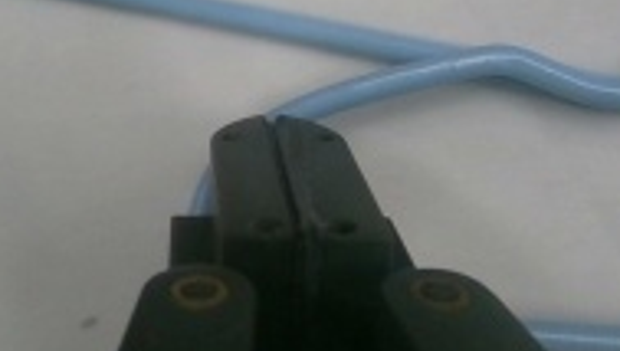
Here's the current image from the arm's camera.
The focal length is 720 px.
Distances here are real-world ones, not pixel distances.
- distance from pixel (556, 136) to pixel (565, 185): 0.8cm
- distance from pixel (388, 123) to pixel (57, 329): 6.3cm
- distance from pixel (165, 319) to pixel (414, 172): 5.9cm
